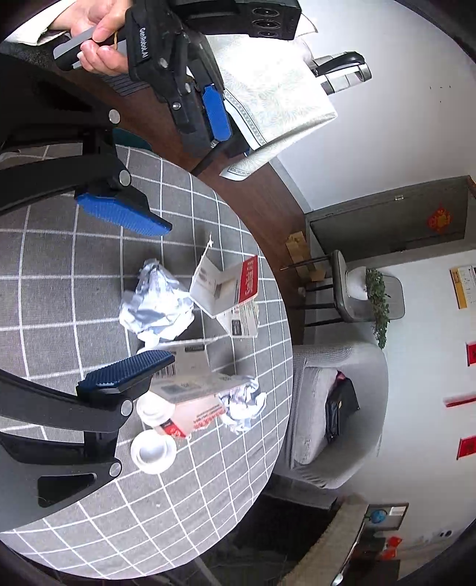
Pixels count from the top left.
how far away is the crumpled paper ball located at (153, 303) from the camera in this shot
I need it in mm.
145
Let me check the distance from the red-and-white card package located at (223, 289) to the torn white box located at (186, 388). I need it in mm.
101
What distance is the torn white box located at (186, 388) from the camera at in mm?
151
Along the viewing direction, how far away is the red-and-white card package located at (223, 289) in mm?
217
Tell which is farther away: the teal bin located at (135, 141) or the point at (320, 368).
point at (320, 368)
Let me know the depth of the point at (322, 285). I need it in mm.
1743
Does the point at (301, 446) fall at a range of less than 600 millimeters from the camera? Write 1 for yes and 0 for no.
0
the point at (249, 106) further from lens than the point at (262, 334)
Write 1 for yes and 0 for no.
1
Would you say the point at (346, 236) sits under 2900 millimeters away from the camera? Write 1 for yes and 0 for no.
1
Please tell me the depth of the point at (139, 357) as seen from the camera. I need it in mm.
102
